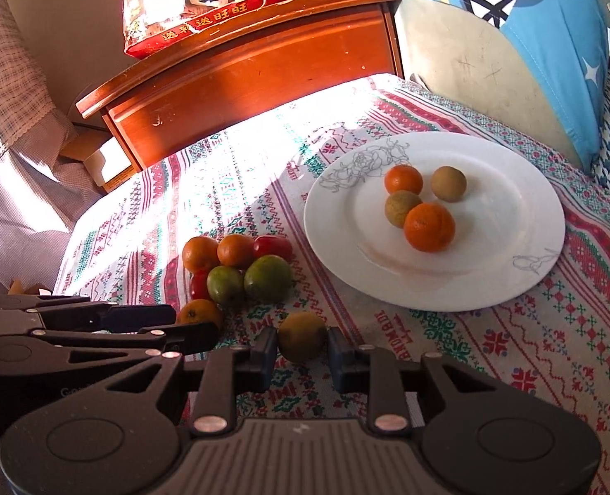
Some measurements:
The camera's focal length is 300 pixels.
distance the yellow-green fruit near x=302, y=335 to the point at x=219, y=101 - 372 millimeters
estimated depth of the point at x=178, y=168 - 392 millimeters
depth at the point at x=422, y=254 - 188 millimeters
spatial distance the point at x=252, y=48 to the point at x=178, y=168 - 196 millimeters
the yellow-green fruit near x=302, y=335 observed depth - 136 millimeters
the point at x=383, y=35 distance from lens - 374 millimeters
